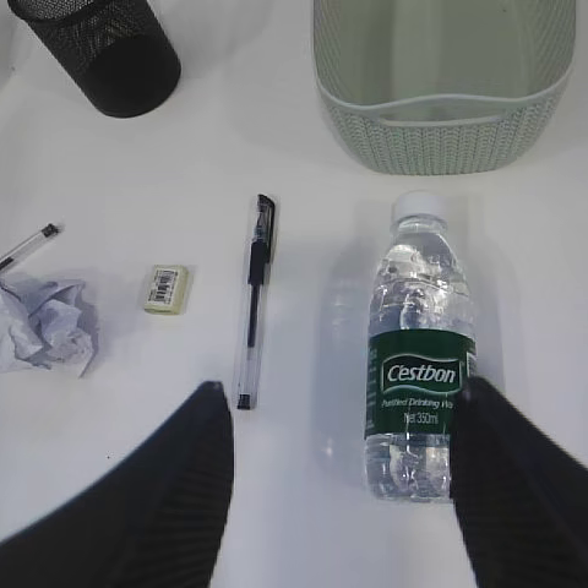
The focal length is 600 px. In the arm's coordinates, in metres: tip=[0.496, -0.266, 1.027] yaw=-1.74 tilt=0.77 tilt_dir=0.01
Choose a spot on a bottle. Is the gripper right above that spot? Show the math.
Bottle: at (420, 330)
Spot straight below the gripper: (395, 443)
Gap right in the picture ~ 0.016 m
Gap up in the picture ~ 0.057 m
Picture right, in the arm's axes = (cos(yaw), sin(yaw)) = (cos(-1.74), sin(-1.74)) = (-0.168, -0.986)
Picture up, in the arm's axes = (-sin(yaw), cos(yaw)) = (0.986, -0.168)
Move = gap right * picture right + gap up * picture up = 0.016 * (-0.168, -0.986) + 0.057 * (0.986, -0.168) = (0.054, -0.025) m
New position = tip + move = (0.496, -0.266) + (0.054, -0.025) = (0.550, -0.291) m
Length of the move = sqrt(0.054**2 + (-0.025)**2) = 0.060 m
Lined up (within 0.02 m)? 0.060 >= 0.02, so no
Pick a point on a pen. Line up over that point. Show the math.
Pen: at (260, 260)
Spot straight below the gripper: (395, 443)
Gap right in the picture ~ -0.090 m
Gap up in the picture ~ 0.123 m
Picture right, in the arm's axes = (cos(yaw), sin(yaw)) = (cos(-1.74), sin(-1.74)) = (-0.168, -0.986)
Picture up, in the arm's axes = (-sin(yaw), cos(yaw)) = (0.986, -0.168)
Move = gap right * picture right + gap up * picture up = -0.090 * (-0.168, -0.986) + 0.123 * (0.986, -0.168) = (0.136, 0.068) m
New position = tip + move = (0.496, -0.266) + (0.136, 0.068) = (0.632, -0.198) m
Length of the move = sqrt(0.136**2 + 0.068**2) = 0.152 m
Already lined up (within 0.02 m)? 0.152 >= 0.02, so no
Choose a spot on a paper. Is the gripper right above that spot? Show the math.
Paper: at (23, 325)
Spot straight below the gripper: (395, 443)
Gap right in the picture ~ -0.215 m
Gap up in the picture ~ 0.072 m
Picture right, in the arm's axes = (cos(yaw), sin(yaw)) = (cos(-1.74), sin(-1.74)) = (-0.168, -0.986)
Picture up, in the arm's axes = (-sin(yaw), cos(yaw)) = (0.986, -0.168)
Move = gap right * picture right + gap up * picture up = -0.215 * (-0.168, -0.986) + 0.072 * (0.986, -0.168) = (0.107, 0.200) m
New position = tip + move = (0.496, -0.266) + (0.107, 0.200) = (0.603, -0.066) m
Length of the move = sqrt(0.107**2 + 0.200**2) = 0.227 m
Lined up (within 0.02 m)? 0.227 >= 0.02, so no
